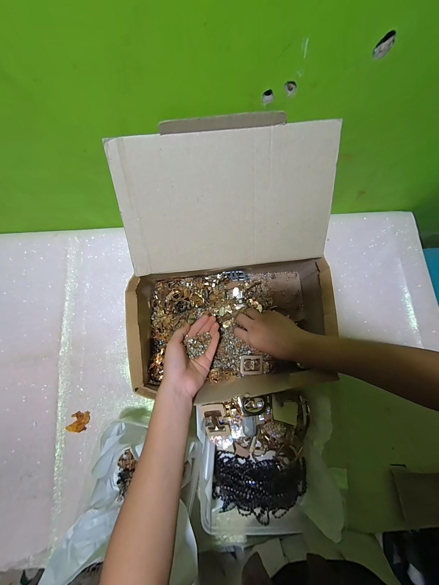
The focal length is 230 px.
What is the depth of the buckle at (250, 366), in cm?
43.5
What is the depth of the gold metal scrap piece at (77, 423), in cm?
42.4
